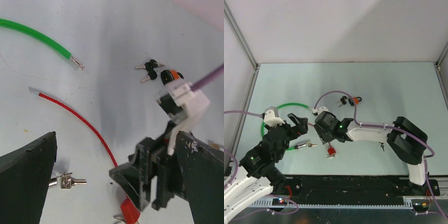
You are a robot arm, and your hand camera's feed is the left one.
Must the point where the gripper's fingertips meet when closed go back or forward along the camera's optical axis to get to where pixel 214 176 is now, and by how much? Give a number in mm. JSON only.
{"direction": "back", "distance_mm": 61}

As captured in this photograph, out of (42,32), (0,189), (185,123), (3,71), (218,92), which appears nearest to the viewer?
(0,189)

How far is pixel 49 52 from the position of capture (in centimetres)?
36.8

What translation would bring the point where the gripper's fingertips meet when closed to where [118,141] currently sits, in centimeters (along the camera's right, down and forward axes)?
(1.0, 3.5, 22.8)

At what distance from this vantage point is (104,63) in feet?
1.380

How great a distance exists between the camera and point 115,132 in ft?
1.249

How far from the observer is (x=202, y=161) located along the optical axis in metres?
0.101

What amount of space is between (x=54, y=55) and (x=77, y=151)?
17.9 cm

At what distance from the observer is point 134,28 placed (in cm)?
50.0

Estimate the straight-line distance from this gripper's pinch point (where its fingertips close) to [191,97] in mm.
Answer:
98

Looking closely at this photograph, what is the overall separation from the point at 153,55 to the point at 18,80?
324mm

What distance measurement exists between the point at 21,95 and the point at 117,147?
0.185m

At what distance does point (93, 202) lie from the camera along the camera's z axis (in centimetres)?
32.1

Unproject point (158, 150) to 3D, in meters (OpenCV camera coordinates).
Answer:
(0.050, 0.042, 0.216)

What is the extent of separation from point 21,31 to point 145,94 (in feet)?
0.890

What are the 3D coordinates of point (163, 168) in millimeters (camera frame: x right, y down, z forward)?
(55, 60, 212)

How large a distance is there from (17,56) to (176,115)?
0.278m

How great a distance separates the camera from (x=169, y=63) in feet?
1.709

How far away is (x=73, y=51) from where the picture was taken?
39.3cm

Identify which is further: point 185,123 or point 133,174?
point 133,174

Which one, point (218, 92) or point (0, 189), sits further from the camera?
point (218, 92)

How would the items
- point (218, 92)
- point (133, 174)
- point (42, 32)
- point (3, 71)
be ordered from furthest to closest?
point (218, 92), point (42, 32), point (3, 71), point (133, 174)

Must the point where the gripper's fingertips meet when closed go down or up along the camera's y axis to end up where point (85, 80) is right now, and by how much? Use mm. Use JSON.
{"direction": "up", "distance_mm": 79}

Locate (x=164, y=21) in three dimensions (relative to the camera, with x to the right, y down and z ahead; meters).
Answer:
(0.151, -0.260, 0.570)

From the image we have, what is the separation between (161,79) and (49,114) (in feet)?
0.933

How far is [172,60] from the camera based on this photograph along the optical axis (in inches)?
20.92

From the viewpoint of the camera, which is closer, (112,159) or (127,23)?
(112,159)
